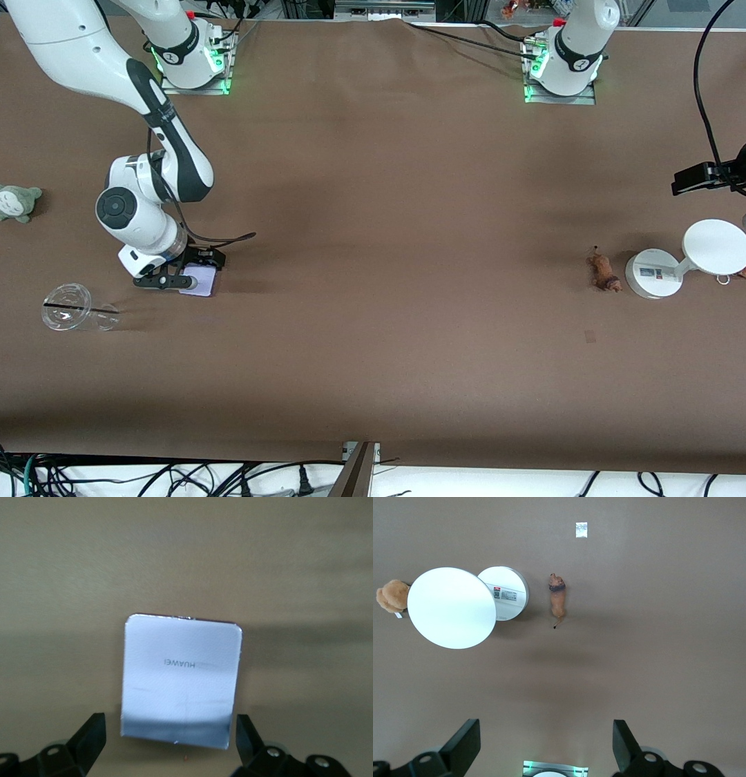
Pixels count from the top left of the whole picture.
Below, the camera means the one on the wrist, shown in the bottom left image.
[request] Using depth, how far is pixel column 341, row 540 from the phone located at column 181, row 680? [inches]
[reply] ~5.6 inches
[request] The phone located at column 181, row 680: more than 14 inches from the lens or not?
[reply] no
[request] What's the range from the camera to pixel column 202, row 579? [inches]
[reply] ~6.1 inches
[request] Along the viewing direction, how far away is pixel column 309, row 690? [inches]
[reply] ~6.4 inches
[request] Please report the distance between the lens and pixel column 341, row 540. [inches]
[reply] ~5.9 inches
